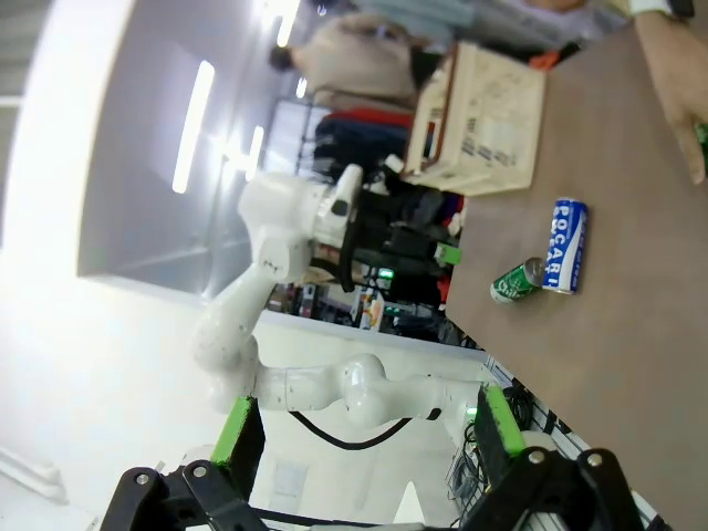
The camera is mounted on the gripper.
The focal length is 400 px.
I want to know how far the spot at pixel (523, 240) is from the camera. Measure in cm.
71.9cm

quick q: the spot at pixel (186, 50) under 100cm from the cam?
Nope

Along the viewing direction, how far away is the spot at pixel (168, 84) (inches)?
82.3in

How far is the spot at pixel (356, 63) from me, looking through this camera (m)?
1.993m

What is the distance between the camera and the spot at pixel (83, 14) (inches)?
54.7in

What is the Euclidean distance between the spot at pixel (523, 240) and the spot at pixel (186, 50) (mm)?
2464mm

